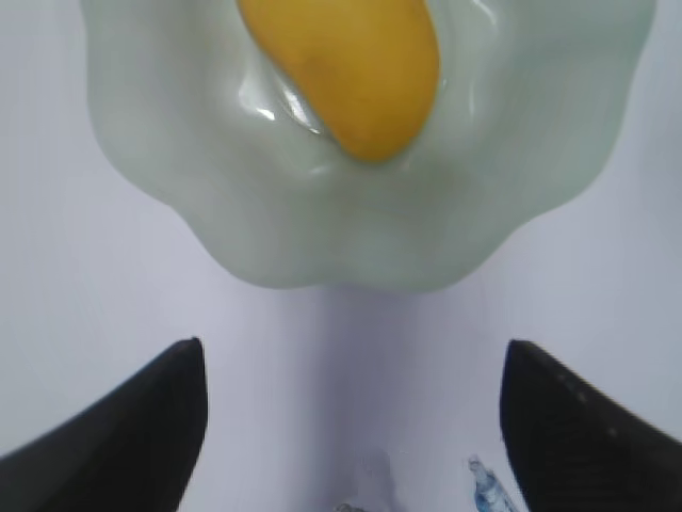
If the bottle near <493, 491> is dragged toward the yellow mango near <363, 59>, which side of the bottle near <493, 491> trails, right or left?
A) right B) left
A) right
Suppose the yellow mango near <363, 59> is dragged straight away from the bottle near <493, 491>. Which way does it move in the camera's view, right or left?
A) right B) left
B) left
